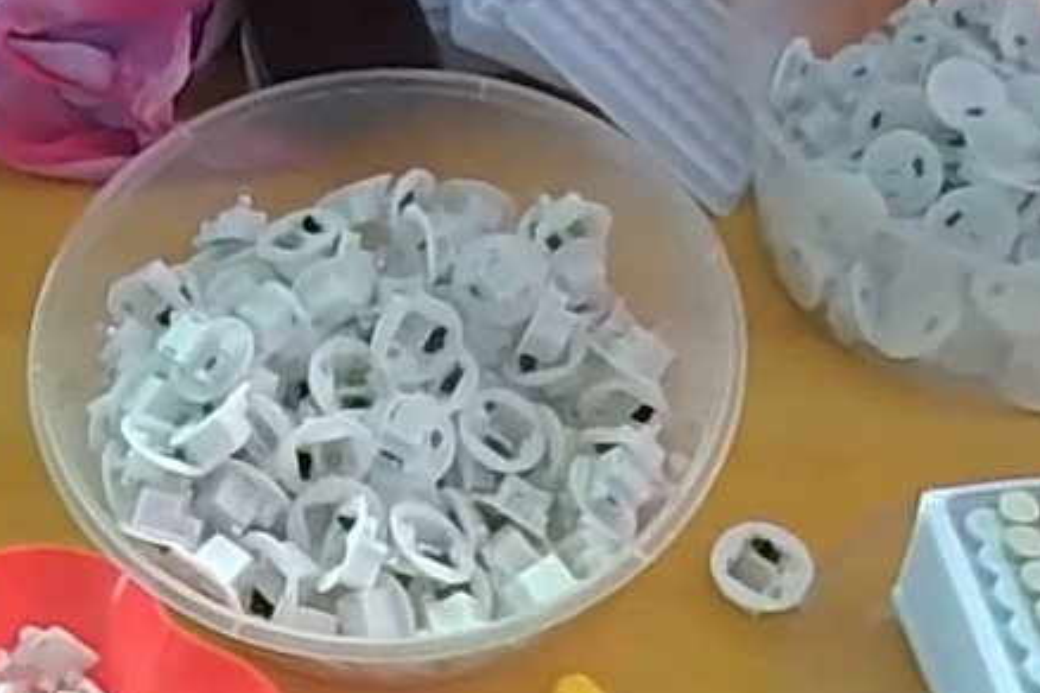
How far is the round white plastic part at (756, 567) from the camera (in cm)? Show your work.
Opposite edges: (708, 567), (816, 567)
Physical size ≈ 3.6 cm
Size in pixels = 816 − 708 = 108 px
Focal length ≈ 1340 px
Distance = focal length × physical size / size in pixels = 1340 × 3.6 / 108 = 44.7 cm
